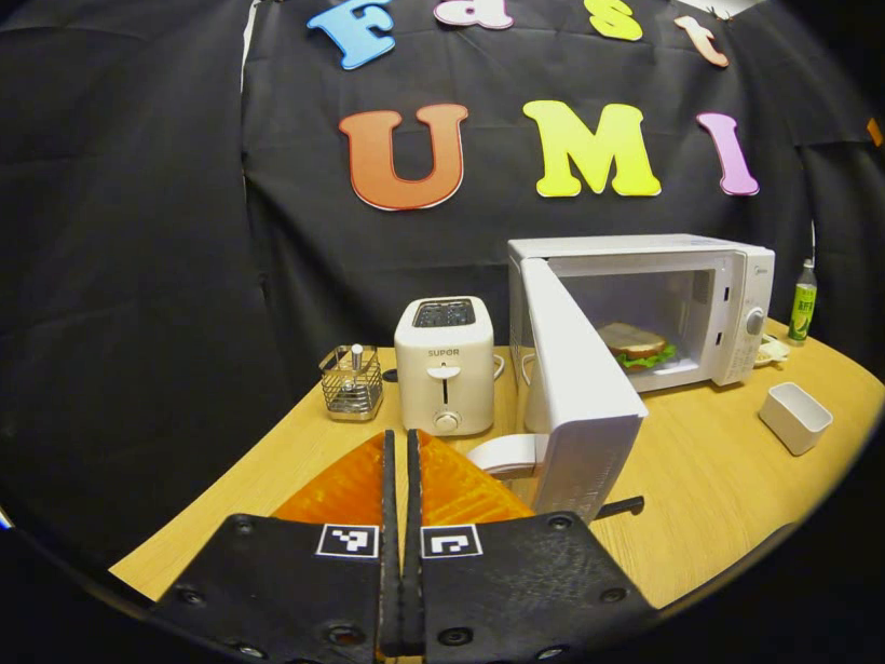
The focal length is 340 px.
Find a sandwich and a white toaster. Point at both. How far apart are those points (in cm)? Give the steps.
Sandwich: pixel (642, 348), depth ≈ 38.8 cm
White toaster: pixel (445, 375), depth ≈ 36.6 cm
Offset in the image plane ≈ 28.0 cm
Depth offset = 38.8 - 36.6 = 2.2 cm
Total distance = sqrt(offset in the image plane^2 + depth offset^2) = sqrt(28.0^2 + 2.2^2) = 28.1 cm
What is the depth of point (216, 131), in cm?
63.5
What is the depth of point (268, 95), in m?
0.71
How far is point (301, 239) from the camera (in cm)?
77.1
